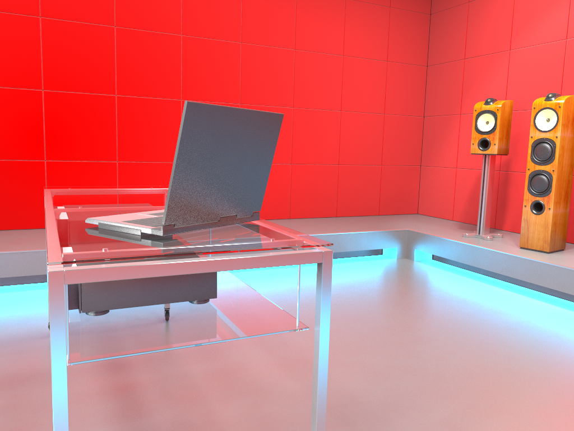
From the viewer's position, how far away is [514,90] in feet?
13.4

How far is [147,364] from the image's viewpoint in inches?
79.8

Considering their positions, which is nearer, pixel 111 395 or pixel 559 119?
pixel 111 395

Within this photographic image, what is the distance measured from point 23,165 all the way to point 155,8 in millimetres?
1531

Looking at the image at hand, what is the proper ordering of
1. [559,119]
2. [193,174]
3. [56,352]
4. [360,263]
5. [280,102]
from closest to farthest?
[56,352], [193,174], [559,119], [360,263], [280,102]

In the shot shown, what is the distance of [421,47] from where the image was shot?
495 cm

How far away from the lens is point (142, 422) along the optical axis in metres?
1.60

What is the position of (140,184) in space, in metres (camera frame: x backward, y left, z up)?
(-3.93, 1.16, 0.24)

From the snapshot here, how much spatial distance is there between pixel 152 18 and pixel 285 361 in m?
2.91

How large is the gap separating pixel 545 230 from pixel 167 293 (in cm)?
288

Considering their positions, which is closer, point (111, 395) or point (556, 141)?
point (111, 395)

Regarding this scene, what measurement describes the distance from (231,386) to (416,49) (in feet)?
13.5

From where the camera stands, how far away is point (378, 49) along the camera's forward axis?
4734mm

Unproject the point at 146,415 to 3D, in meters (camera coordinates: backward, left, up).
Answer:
(-1.65, 0.47, -0.66)

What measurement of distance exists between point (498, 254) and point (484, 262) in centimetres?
13

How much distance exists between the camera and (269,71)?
428cm

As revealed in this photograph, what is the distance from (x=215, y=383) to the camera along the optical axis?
189 centimetres

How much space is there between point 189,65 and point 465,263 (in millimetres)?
2610

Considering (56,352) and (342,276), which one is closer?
(56,352)

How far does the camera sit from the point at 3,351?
2.11 m

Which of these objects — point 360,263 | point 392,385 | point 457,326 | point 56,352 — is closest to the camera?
point 56,352

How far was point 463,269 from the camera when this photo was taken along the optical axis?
3852 millimetres

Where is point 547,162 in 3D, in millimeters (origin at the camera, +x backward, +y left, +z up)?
(-3257, -1710, 347)
